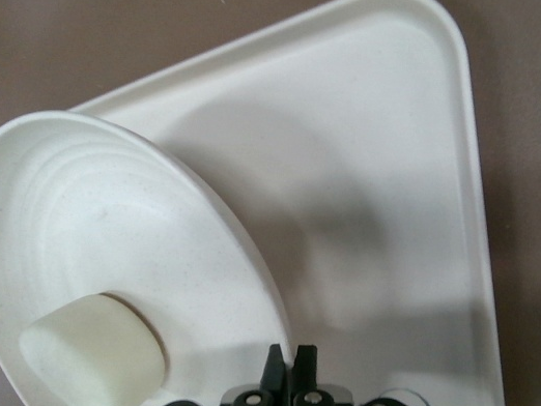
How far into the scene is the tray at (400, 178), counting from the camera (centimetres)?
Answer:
15.3 cm
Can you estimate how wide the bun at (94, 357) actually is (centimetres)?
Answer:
6.2 cm
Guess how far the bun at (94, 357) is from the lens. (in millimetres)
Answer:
183 mm
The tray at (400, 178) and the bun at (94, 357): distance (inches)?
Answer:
6.3 in
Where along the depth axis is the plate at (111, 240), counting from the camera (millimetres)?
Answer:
197 mm
